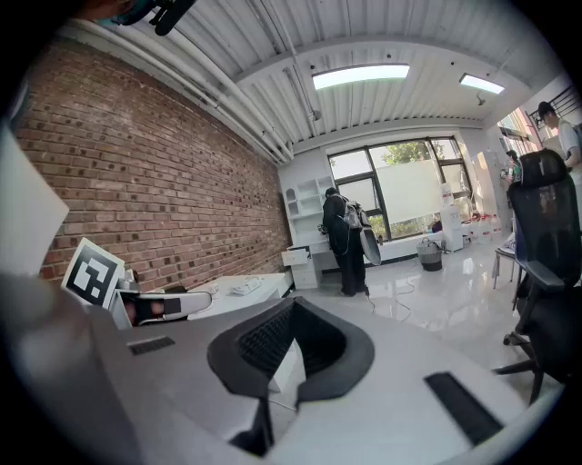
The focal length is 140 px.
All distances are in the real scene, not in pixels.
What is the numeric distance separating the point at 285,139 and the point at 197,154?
2046 millimetres

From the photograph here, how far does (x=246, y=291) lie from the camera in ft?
1.97

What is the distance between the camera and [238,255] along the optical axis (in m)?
1.35

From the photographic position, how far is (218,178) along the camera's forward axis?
124.5 cm

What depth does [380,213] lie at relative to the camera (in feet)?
8.80

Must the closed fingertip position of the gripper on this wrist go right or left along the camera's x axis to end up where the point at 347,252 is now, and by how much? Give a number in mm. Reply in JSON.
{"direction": "right", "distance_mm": 621}

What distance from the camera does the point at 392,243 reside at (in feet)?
7.76

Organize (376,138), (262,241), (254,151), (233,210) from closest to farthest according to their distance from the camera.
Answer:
(233,210) < (262,241) < (254,151) < (376,138)

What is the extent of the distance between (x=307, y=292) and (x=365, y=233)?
1280 mm

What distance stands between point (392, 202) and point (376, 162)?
94.8 cm

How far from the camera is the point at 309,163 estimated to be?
108.01 inches

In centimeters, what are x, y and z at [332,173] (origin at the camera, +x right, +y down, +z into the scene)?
(77.3, -118.7, 266.6)

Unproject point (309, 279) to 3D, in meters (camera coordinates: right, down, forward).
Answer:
(0.243, 0.797, 2.195)

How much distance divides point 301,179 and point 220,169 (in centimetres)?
184.2

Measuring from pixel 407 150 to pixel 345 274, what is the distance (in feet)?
10.38

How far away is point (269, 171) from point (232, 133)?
106.1cm

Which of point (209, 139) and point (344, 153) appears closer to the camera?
point (209, 139)

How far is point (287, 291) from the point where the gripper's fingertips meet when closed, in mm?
2248

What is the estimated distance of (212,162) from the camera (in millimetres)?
1179

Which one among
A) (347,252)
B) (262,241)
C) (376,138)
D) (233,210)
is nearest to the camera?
(233,210)

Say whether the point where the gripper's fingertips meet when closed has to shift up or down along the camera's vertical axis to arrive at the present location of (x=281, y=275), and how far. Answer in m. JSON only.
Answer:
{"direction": "down", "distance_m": 0.227}

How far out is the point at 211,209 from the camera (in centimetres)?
111.8

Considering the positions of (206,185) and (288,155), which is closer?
(206,185)

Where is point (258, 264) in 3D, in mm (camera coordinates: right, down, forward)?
(-449, 417, 1648)

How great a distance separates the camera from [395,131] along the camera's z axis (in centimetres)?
215.2

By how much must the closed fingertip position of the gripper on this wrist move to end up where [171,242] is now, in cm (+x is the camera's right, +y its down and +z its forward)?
(-81.4, 1.9, 62.5)

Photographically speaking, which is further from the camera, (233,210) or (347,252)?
(347,252)
